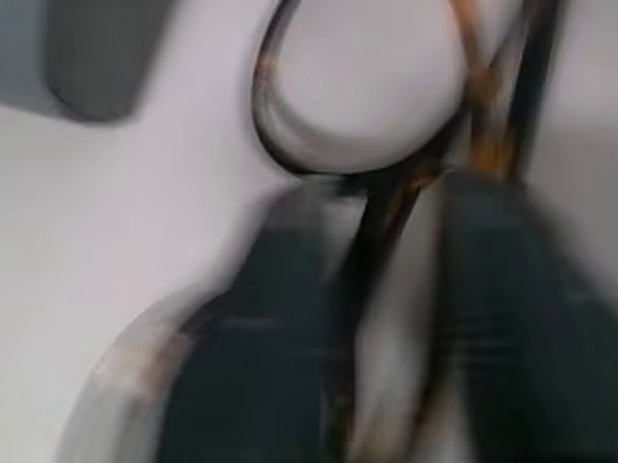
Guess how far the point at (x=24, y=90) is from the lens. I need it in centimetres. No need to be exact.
The camera is 13cm from the point at (x=24, y=90).
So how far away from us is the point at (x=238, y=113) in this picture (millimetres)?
The camera is 138mm from the point at (x=238, y=113).
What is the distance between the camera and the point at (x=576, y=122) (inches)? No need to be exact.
Roughly 5in from the viewpoint.
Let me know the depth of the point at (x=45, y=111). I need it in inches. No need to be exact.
Depth: 5in.
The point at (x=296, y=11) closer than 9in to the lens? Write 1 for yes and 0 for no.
1
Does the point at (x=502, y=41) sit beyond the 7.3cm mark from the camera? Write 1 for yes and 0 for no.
1
